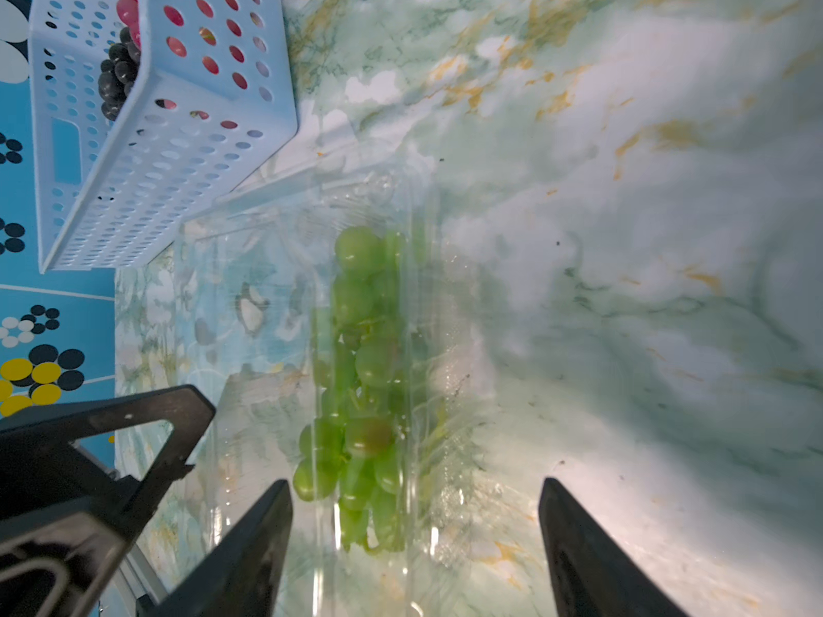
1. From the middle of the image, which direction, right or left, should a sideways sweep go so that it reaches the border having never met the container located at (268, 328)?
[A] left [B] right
B
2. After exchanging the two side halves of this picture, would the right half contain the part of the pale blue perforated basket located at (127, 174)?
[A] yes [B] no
A
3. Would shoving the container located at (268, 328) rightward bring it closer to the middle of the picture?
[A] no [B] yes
B
